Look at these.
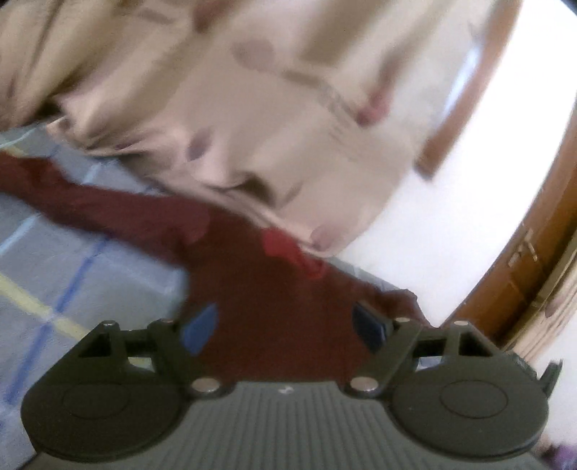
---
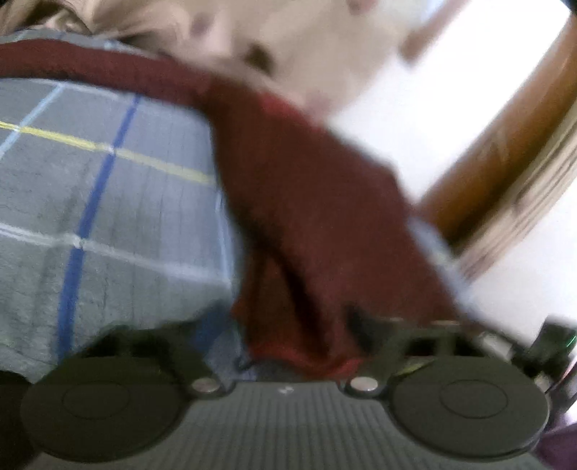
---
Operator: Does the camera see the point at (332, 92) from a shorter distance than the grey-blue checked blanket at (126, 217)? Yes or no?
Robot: No.
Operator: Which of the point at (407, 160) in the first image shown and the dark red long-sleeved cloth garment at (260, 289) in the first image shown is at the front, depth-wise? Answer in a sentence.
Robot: The closer one is the dark red long-sleeved cloth garment at (260, 289) in the first image shown.
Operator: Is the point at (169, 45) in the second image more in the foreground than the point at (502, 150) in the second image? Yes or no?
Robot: Yes.
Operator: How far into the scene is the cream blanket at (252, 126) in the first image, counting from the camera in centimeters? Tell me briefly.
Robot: Approximately 51.8 cm.
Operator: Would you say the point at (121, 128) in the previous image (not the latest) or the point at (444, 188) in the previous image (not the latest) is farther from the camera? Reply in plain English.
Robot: Looks like the point at (444, 188) in the previous image (not the latest).
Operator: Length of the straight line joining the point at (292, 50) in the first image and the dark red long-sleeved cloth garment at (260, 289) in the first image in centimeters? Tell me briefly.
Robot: Just about 49.5 cm.
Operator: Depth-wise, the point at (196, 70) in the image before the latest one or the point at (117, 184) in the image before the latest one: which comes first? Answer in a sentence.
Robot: It looks like the point at (117, 184) in the image before the latest one is nearer.
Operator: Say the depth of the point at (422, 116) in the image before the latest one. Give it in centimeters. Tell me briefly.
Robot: About 56.4 cm from the camera.
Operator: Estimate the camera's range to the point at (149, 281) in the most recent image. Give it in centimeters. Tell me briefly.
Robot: Around 14.2 cm.
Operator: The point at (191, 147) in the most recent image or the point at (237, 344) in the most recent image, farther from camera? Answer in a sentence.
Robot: The point at (191, 147) in the most recent image is further.
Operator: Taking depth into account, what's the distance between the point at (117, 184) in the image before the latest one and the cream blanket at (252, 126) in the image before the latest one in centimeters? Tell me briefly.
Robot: I'd say 28.7 cm.
